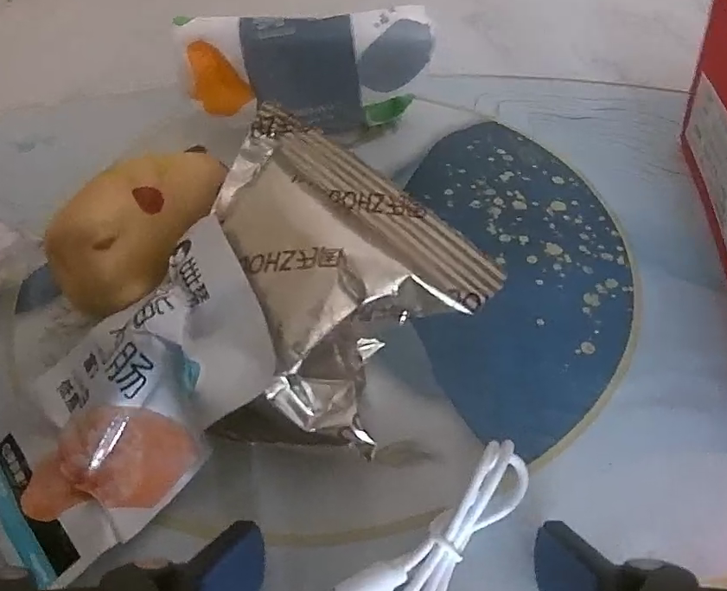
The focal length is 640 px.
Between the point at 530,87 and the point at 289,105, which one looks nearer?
the point at 289,105

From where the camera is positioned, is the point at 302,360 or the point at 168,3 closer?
the point at 302,360

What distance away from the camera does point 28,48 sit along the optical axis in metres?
0.439

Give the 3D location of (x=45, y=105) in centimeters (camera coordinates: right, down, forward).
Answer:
(-19.8, -12.4, 35.8)

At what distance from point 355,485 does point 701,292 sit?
0.488 feet

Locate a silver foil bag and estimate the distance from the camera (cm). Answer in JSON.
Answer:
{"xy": [333, 278], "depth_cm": 16.0}

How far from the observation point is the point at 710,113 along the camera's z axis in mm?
252

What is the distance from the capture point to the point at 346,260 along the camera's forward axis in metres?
0.164

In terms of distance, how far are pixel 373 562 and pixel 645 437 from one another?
0.089 m

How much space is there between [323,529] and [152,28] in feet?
1.321

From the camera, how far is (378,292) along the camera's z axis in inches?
6.29

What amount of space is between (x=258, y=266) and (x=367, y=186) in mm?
39

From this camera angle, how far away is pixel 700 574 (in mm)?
144

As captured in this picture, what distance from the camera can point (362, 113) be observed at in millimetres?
283

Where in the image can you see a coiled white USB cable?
(418,581)

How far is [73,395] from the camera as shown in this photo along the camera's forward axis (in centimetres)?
18.1

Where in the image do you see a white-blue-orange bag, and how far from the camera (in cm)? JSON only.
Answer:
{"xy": [299, 61], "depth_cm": 25.0}

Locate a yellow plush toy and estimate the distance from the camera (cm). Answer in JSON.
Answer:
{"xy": [124, 227], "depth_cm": 19.0}

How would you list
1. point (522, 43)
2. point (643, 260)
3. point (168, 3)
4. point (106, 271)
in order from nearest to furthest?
point (106, 271) → point (643, 260) → point (522, 43) → point (168, 3)

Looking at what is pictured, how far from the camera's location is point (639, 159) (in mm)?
284

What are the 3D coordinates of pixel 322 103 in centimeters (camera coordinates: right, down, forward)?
(-1.8, -8.2, 26.7)

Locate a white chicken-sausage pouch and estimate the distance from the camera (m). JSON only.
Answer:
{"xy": [116, 419], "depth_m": 0.160}
